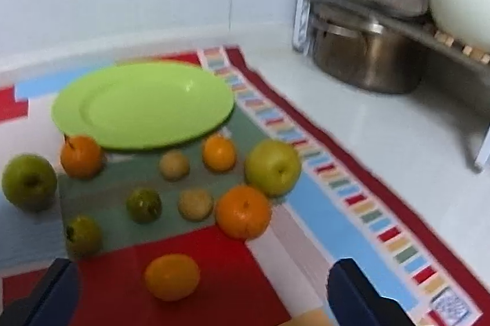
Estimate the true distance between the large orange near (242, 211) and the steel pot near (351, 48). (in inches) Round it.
14 inches
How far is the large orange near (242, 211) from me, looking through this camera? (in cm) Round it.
Approximately 26 centimeters.
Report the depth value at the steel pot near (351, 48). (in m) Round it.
Roughly 0.48 meters.
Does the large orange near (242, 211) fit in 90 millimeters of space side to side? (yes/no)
Yes
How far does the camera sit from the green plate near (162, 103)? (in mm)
The green plate near (162, 103) sits about 437 millimeters away.
